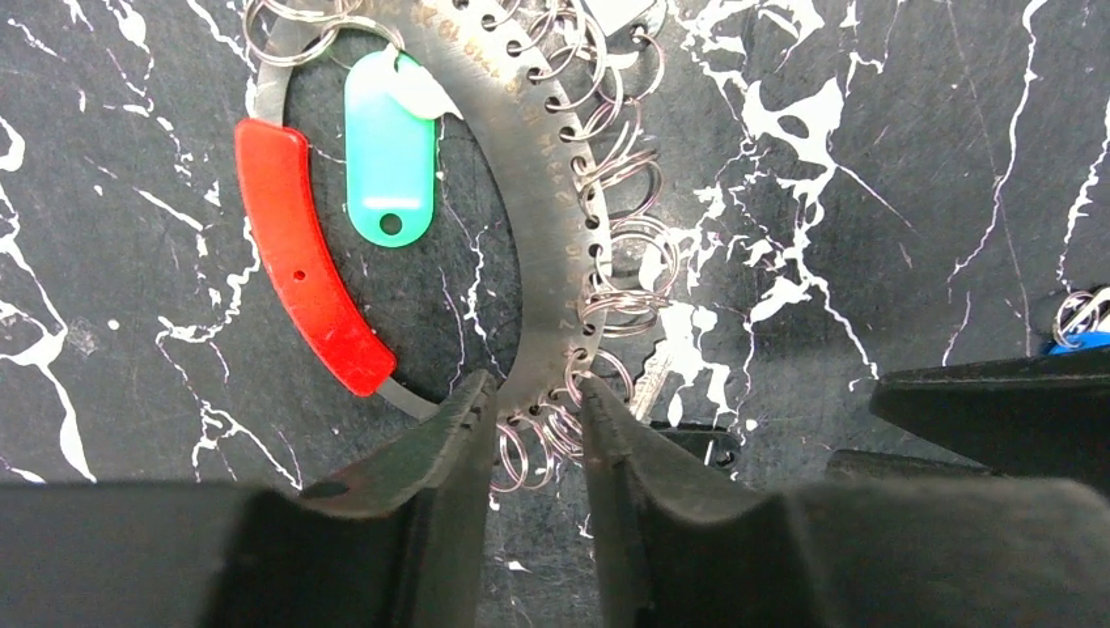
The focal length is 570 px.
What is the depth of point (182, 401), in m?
0.174
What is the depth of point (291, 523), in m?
0.041
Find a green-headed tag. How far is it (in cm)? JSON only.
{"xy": [388, 144], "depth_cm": 14.5}
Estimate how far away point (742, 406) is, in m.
0.186
